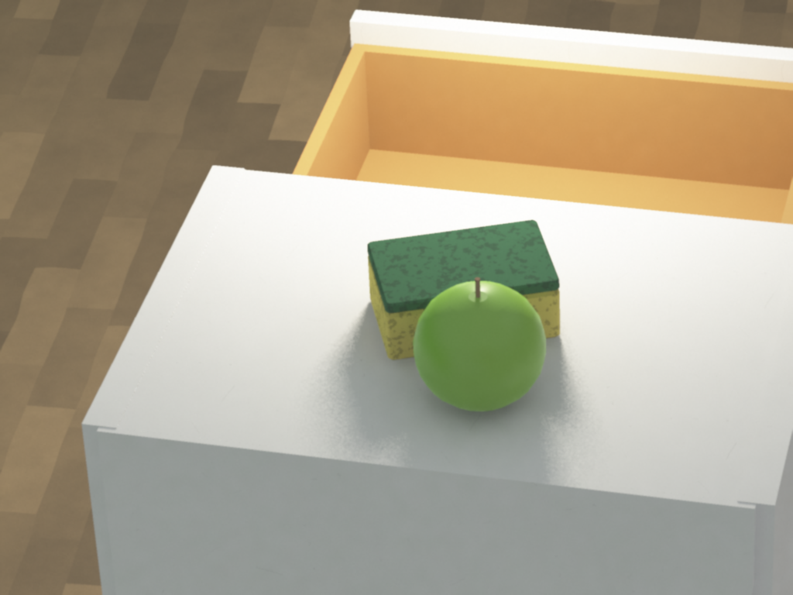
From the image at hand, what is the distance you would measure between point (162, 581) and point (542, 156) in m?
0.427

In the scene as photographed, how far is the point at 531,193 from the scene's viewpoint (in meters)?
1.923

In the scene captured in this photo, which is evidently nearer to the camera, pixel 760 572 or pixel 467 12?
pixel 760 572

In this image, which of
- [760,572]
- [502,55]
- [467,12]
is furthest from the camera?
[467,12]

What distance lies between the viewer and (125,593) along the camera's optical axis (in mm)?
1647

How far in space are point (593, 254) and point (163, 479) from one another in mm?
257

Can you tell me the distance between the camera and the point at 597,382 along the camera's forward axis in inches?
63.18

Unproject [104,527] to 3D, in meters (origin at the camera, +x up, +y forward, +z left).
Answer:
(-0.112, 1.630, 0.143)

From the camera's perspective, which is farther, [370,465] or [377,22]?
[377,22]

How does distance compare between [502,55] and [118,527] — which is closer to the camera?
[118,527]

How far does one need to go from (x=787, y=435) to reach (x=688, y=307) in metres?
0.112

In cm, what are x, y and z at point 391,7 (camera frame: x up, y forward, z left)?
(25.8, 296.6, 0.4)

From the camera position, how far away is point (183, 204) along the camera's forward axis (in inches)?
107.26

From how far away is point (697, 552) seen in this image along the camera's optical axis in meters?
1.546

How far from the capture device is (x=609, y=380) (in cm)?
160.6

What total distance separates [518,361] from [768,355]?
136mm

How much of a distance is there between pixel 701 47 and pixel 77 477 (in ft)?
2.420

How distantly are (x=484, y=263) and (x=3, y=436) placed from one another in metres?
0.925

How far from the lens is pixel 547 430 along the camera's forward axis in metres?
1.576

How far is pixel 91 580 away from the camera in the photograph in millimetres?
2343

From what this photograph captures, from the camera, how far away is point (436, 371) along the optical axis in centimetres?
156.3

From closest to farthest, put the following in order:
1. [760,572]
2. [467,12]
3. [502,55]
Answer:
[760,572], [502,55], [467,12]

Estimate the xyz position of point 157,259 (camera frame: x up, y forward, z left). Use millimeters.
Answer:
(31, 2662, 191)
